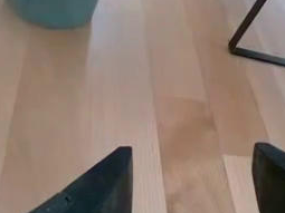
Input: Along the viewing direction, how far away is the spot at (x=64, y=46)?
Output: Approximately 261 mm
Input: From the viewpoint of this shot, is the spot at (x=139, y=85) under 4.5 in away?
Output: No
